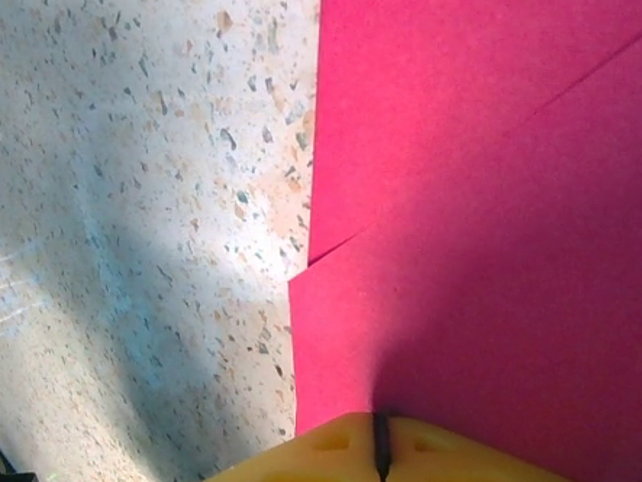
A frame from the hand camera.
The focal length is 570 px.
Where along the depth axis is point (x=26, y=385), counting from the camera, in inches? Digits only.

12.6

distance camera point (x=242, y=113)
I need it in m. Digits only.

0.096

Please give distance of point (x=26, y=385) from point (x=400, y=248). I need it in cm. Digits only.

30.5

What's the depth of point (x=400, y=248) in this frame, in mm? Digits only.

78

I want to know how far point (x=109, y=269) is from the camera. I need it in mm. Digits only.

168

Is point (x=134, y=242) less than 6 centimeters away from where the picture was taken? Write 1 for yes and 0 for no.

0

